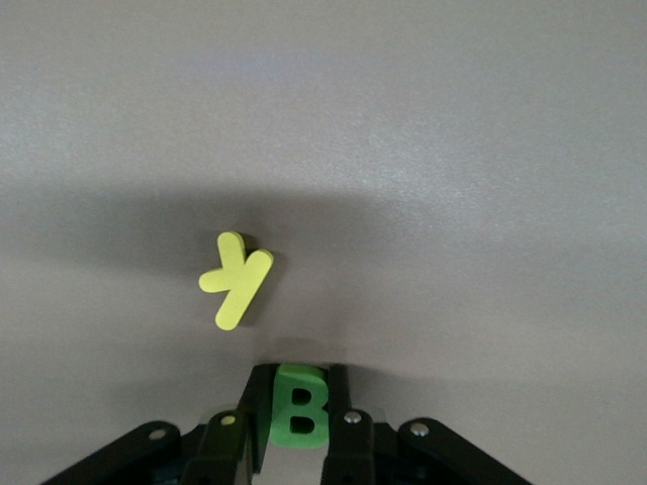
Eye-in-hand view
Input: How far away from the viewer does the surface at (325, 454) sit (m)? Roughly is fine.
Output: Its depth is about 0.16 meters.
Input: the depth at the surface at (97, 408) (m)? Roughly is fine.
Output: Approximately 0.16 meters.
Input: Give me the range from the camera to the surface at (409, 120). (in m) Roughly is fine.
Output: Looks like 0.15 meters.
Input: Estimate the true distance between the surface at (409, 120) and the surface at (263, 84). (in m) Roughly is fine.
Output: Looks like 0.06 meters.
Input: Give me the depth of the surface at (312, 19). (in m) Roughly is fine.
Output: Roughly 0.14 meters.
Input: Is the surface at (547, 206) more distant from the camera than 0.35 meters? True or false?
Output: False
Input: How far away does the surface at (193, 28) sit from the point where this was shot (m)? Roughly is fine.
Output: It's roughly 0.14 meters from the lens.
